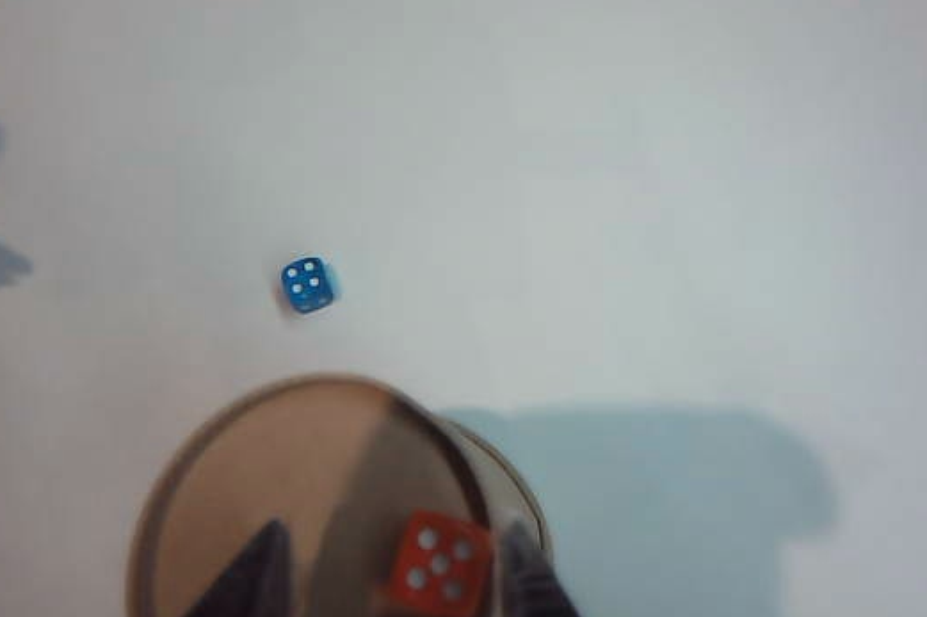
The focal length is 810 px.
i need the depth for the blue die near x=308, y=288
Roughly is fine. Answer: Approximately 0.22 m.
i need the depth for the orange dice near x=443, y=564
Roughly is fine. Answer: Approximately 0.11 m.
